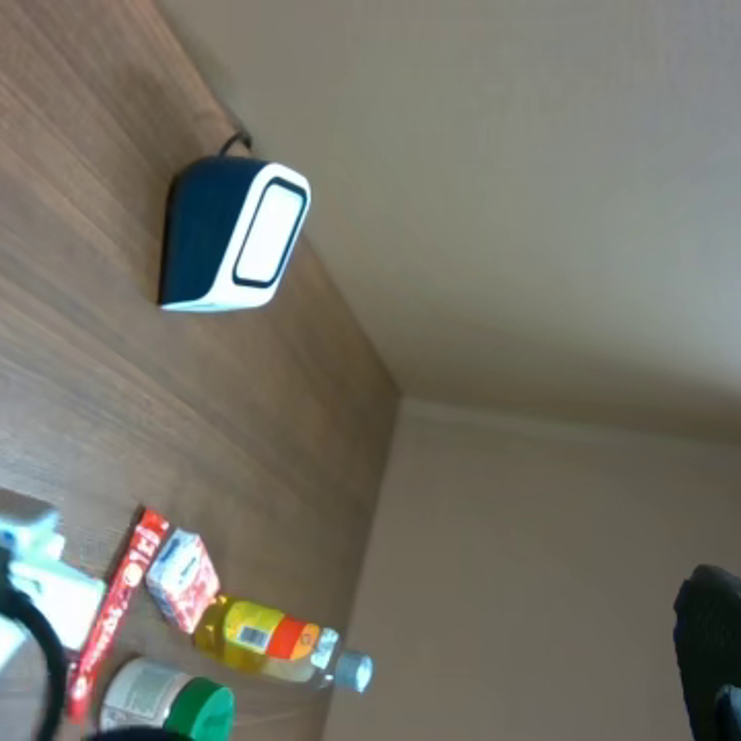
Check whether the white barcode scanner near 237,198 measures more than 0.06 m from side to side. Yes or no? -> yes
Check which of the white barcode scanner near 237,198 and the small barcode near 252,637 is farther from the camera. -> the small barcode
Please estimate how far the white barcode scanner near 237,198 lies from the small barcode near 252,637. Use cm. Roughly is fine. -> 39 cm
